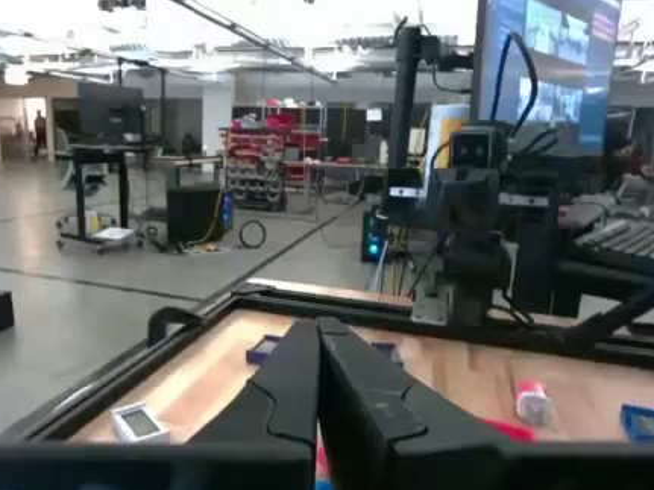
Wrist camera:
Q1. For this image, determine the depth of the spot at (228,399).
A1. 52.4 cm

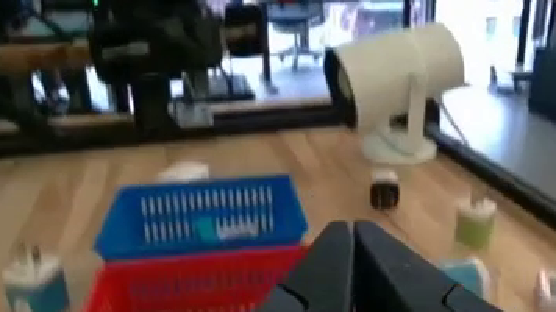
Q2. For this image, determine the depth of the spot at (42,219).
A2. 53.5 cm

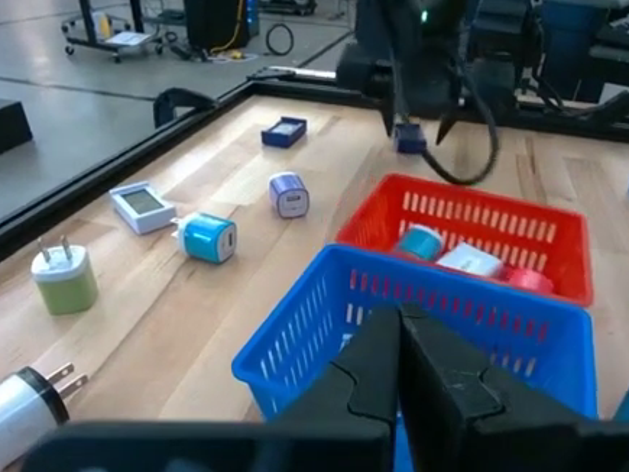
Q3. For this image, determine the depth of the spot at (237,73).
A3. 376.7 cm

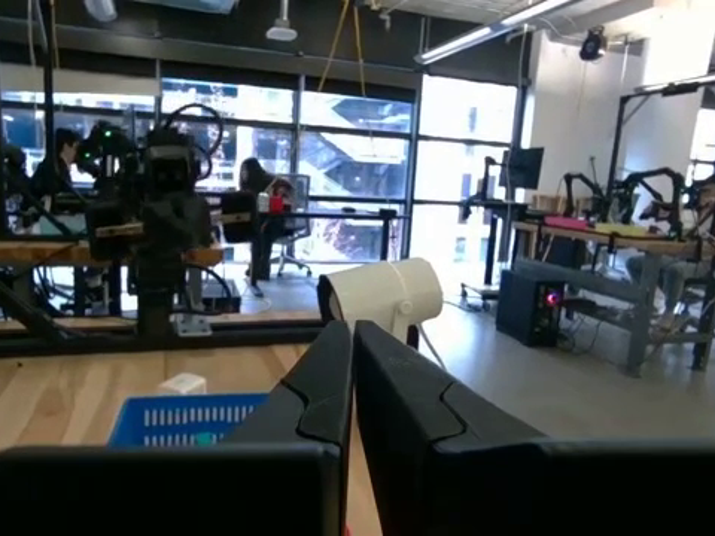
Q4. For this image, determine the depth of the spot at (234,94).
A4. 407.4 cm

